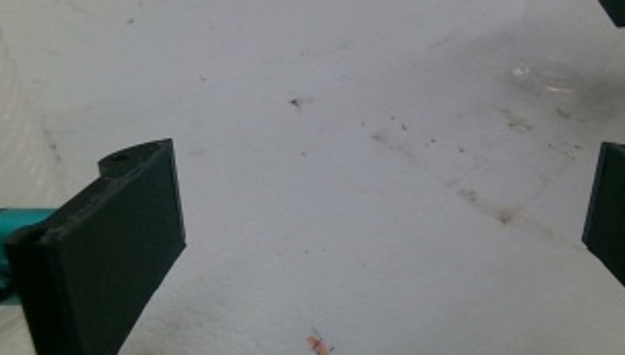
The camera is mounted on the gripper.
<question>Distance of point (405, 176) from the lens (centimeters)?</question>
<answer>Around 19.3 centimeters</answer>
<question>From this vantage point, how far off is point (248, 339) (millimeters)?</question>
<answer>Around 136 millimeters</answer>
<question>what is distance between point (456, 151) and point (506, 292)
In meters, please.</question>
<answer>Around 0.078 meters</answer>
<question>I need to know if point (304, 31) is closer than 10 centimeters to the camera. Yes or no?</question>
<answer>No</answer>
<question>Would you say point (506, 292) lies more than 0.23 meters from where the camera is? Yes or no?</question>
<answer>No</answer>
